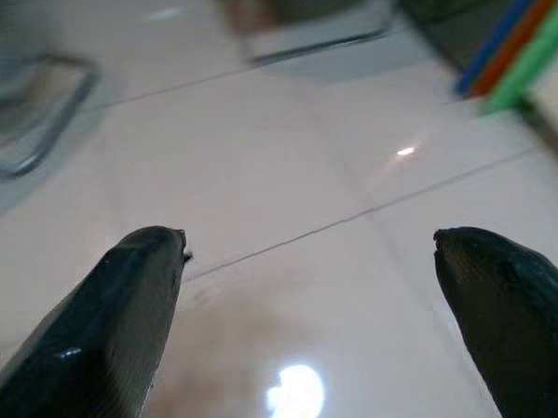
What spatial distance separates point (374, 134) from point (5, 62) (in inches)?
35.34

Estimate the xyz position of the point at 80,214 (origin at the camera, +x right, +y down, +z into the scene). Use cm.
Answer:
(-42.8, 1.2, 81.7)

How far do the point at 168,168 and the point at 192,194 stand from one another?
3.32 inches

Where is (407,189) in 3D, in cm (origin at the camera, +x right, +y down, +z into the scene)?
(28.9, -4.5, 84.7)

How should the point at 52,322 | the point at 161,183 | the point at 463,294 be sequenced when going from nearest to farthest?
the point at 52,322 → the point at 463,294 → the point at 161,183

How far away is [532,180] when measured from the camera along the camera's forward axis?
87.2 centimetres

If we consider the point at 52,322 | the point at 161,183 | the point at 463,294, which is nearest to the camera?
the point at 52,322

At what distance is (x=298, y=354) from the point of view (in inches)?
27.05

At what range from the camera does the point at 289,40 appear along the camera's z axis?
1047 millimetres

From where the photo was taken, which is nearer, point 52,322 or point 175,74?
point 52,322

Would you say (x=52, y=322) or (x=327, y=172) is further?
(x=327, y=172)

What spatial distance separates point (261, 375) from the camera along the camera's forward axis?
0.667 meters

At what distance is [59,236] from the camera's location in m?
0.811

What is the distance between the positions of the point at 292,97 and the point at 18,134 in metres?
0.641

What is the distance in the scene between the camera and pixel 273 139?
886mm

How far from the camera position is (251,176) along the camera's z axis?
84.5 cm

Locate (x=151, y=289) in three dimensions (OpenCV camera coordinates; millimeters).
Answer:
(-26, 16, 77)

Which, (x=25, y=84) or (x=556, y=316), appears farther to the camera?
(x=25, y=84)

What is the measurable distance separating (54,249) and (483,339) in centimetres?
89.6

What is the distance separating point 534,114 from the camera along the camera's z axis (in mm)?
955

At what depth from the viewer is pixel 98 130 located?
87.7 centimetres

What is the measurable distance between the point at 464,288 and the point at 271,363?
64.6 cm

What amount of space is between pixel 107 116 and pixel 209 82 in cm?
25.8
